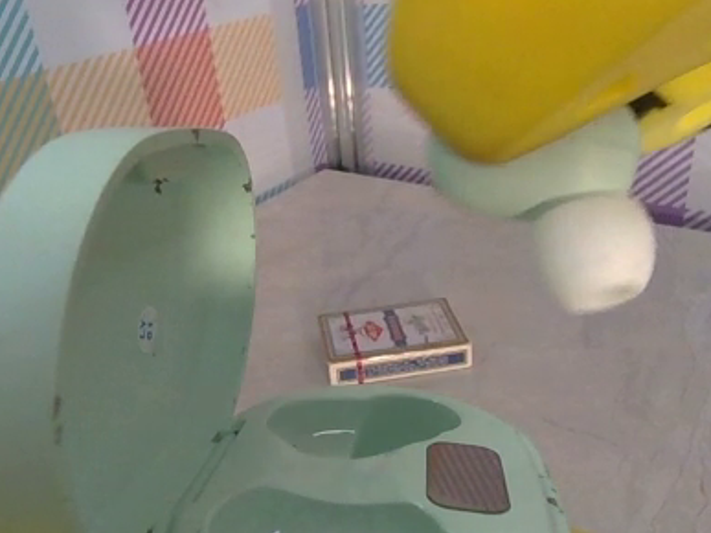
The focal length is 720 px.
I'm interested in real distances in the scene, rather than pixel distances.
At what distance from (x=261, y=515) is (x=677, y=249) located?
566mm

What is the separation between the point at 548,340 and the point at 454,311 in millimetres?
71

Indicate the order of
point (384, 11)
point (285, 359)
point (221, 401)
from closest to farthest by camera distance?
1. point (221, 401)
2. point (285, 359)
3. point (384, 11)

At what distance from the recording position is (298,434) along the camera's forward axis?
0.09 meters

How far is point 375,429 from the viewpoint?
97 mm

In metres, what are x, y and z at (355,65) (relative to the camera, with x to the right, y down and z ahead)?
(0.000, -0.223, 0.813)

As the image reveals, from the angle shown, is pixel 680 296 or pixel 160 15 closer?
pixel 680 296

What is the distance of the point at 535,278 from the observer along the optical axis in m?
0.55

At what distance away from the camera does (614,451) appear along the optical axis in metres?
0.37

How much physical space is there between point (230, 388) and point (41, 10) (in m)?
0.54

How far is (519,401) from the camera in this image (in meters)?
0.41

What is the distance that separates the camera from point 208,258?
90mm

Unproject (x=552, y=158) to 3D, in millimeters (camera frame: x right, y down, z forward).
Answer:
(18, -10, 67)

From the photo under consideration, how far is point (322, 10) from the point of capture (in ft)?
2.57

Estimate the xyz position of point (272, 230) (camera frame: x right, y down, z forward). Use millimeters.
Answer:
(-76, -32, 666)

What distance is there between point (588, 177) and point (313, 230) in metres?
0.59

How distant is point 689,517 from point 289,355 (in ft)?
0.83

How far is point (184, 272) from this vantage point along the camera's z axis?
0.09m

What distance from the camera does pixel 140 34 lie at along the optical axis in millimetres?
620

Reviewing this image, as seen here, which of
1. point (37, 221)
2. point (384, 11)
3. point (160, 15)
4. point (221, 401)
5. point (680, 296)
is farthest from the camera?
point (384, 11)

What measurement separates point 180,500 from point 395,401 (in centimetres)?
3.4

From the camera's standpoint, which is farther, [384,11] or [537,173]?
[384,11]

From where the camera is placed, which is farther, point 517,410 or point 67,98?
point 67,98
